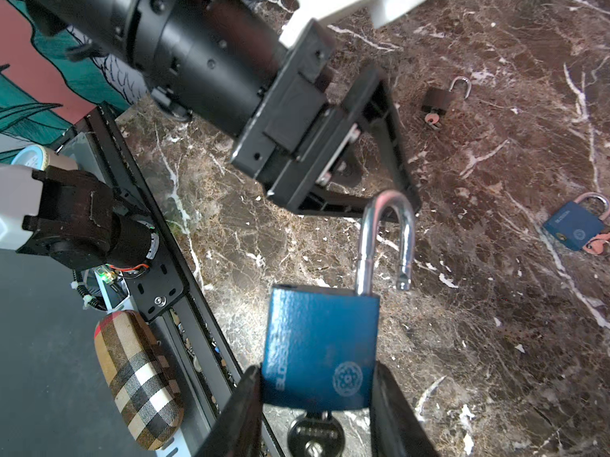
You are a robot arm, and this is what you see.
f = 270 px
1. What's the biggest dimension of the blue padlock at (573, 224) in mm? Digits only.
68
2. between the small silver key and the blue padlock at (573, 224) which is further from camera
blue padlock
3. Can you measure the blue padlock at (573, 224) to the small silver key at (314, 436) in mm? Digits only.
333
